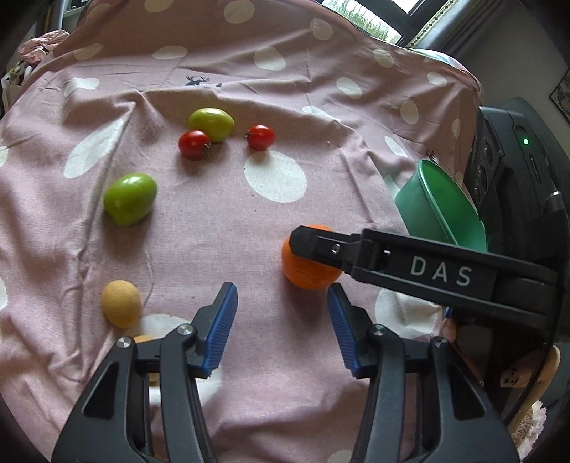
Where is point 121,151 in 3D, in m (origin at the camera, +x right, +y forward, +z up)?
(-0.132, 0.129, 0.065)

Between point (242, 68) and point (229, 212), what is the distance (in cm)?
29.6

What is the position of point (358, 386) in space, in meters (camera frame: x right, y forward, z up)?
(0.045, 0.105, -0.094)

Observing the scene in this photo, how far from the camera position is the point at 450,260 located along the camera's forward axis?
0.050m

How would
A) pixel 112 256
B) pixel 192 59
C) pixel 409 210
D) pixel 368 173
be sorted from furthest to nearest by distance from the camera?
pixel 192 59
pixel 368 173
pixel 409 210
pixel 112 256

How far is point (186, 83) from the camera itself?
0.232 m

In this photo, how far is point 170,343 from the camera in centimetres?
6.6

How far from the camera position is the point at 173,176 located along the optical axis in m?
0.163

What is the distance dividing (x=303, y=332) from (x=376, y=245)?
10.3cm

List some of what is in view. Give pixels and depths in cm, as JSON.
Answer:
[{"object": "bowl", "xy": [428, 207], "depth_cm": 17.8}, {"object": "yellow fruit", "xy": [120, 302], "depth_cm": 8.9}]

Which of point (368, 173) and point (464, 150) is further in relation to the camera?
point (464, 150)

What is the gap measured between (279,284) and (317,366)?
67mm

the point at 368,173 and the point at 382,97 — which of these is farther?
the point at 382,97

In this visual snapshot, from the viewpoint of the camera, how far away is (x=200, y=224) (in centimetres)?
15.5

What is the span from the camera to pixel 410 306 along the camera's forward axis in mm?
170

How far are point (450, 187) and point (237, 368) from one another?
0.371 m

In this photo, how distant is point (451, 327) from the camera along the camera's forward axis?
0.077m

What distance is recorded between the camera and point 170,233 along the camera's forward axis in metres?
0.141
